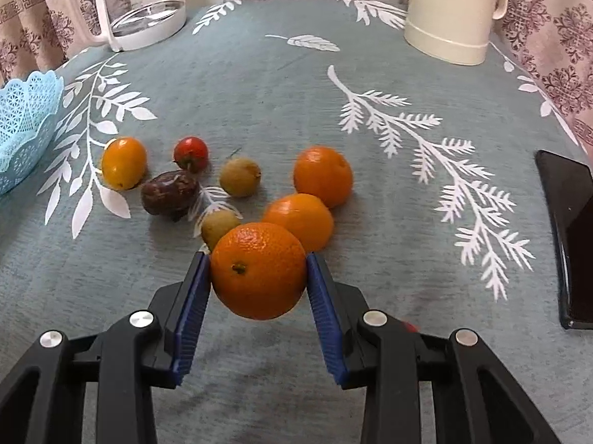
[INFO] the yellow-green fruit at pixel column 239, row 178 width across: 26 mm.
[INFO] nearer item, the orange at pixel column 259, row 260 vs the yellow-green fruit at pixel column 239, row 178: The orange.
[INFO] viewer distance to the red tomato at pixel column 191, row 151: 230 mm.
